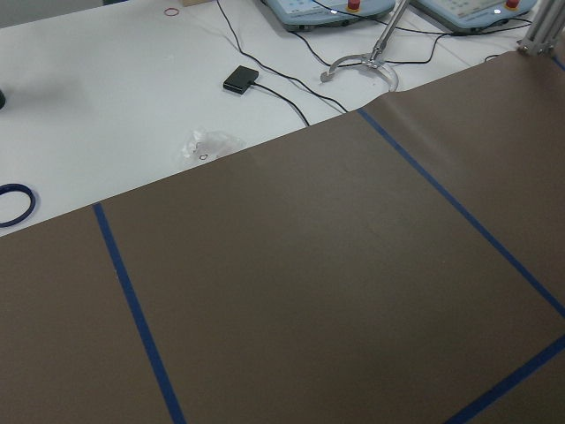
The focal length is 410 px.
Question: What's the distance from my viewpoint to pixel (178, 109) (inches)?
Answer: about 30.5 inches

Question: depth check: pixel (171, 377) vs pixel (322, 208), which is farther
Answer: pixel (322, 208)

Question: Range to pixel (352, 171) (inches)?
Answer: about 21.8 inches

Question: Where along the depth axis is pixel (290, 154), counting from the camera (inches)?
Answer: about 22.4 inches

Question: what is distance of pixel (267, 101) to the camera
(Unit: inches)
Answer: about 31.6 inches

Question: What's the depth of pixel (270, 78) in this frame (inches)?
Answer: about 33.3 inches

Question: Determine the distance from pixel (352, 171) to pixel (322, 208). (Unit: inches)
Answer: about 3.1 inches

